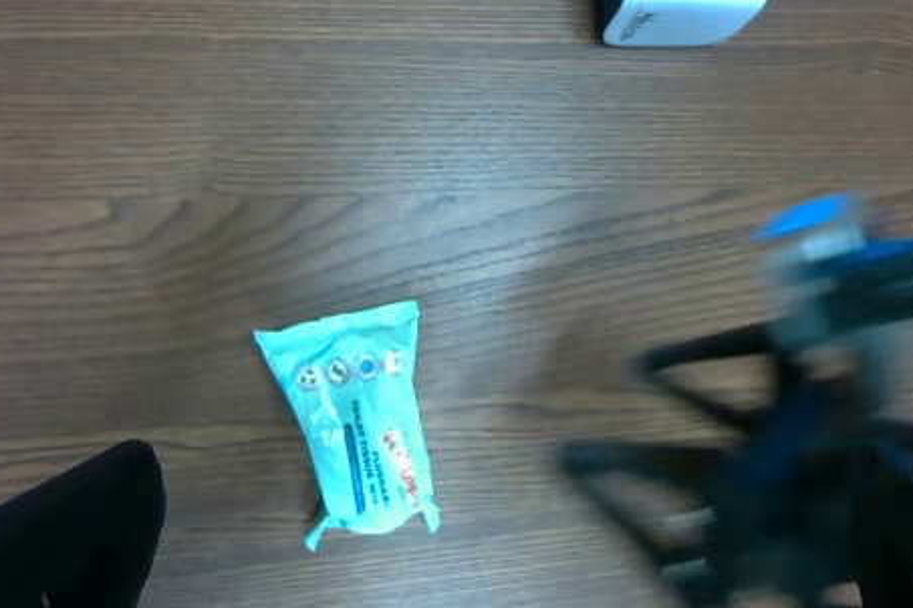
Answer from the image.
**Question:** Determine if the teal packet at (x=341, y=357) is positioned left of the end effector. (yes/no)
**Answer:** yes

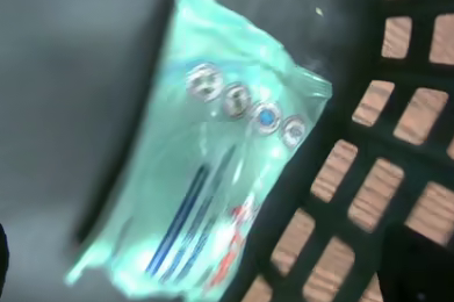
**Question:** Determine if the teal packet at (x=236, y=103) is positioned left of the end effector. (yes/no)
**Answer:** no

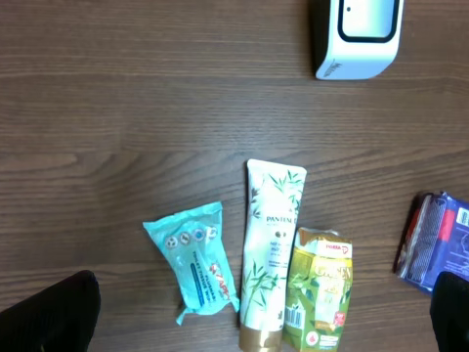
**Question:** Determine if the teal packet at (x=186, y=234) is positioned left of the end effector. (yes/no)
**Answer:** yes

